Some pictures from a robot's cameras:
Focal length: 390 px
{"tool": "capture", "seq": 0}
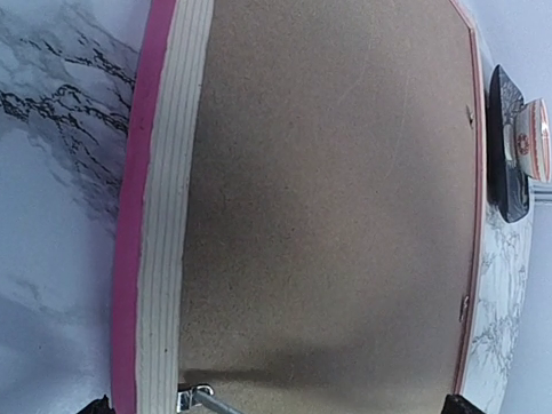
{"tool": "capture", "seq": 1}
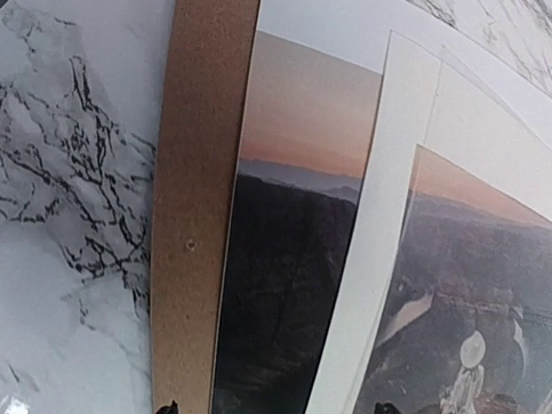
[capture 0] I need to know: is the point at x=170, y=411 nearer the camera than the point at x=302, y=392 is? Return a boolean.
true
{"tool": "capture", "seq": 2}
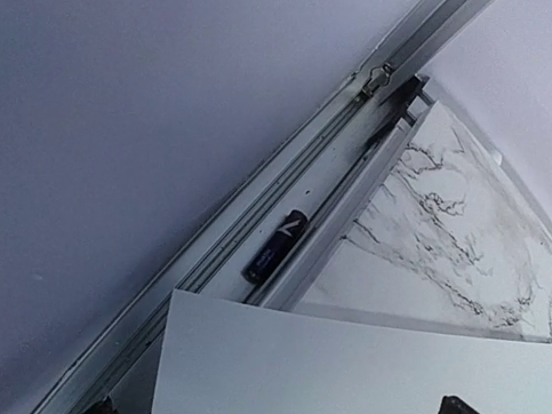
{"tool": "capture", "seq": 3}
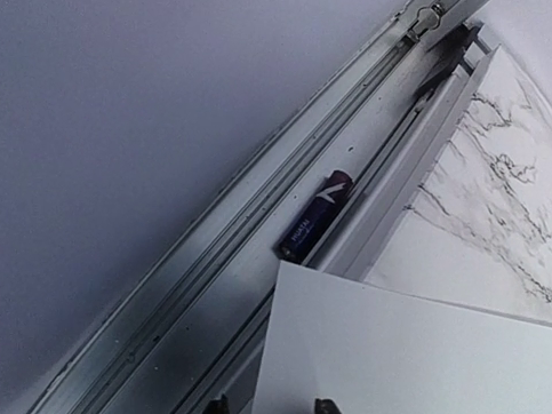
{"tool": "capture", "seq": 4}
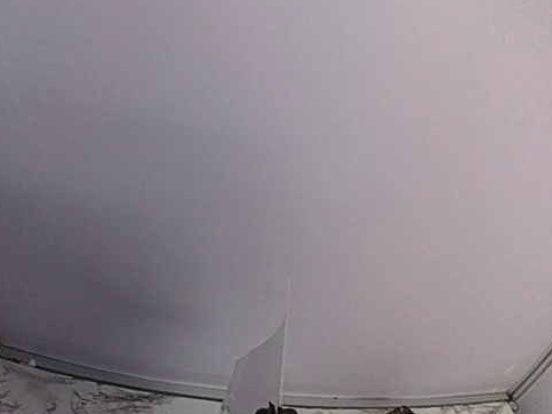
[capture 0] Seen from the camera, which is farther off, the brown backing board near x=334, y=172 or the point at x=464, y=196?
Of the brown backing board near x=334, y=172 and the point at x=464, y=196, the one with the larger depth is the point at x=464, y=196.
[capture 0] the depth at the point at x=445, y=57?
From where the picture was taken, the point at x=445, y=57 is about 28.2 cm away.
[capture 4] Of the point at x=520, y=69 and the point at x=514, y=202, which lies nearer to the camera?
Depth-wise, of the point at x=520, y=69 and the point at x=514, y=202, the nearer is the point at x=520, y=69.
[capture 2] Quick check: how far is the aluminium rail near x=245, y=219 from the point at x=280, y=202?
Measured in 3D, the distance from the aluminium rail near x=245, y=219 to the point at x=280, y=202 is 2.3 cm.
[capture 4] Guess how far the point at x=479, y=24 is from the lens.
The distance from the camera to the point at x=479, y=24 is 39.7 cm.
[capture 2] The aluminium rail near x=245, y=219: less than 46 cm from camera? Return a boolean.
true
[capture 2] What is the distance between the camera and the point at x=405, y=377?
The point at x=405, y=377 lies at roughly 15.1 cm from the camera.
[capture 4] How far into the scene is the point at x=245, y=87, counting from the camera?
From the lens, the point at x=245, y=87 is about 40.3 cm away.
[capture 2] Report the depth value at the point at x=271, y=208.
The distance from the camera to the point at x=271, y=208 comes out to 21.1 cm.
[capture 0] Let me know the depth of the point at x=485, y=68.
Judging by eye, the point at x=485, y=68 is 43.6 cm from the camera.
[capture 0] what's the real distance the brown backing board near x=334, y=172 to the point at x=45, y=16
The distance separating the brown backing board near x=334, y=172 and the point at x=45, y=16 is roughly 13.1 cm.
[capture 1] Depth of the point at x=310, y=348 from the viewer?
The depth at the point at x=310, y=348 is 14.9 cm.
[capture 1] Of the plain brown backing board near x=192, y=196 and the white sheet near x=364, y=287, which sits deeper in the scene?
Of the plain brown backing board near x=192, y=196 and the white sheet near x=364, y=287, the one sitting further away is the white sheet.
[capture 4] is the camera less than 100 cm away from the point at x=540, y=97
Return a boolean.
true
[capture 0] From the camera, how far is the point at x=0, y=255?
From the lens, the point at x=0, y=255 is about 8.8 cm away.
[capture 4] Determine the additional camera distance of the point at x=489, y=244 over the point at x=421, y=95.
Depth-wise, the point at x=489, y=244 exceeds the point at x=421, y=95 by 12.1 cm.
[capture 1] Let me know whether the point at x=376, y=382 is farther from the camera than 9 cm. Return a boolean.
true
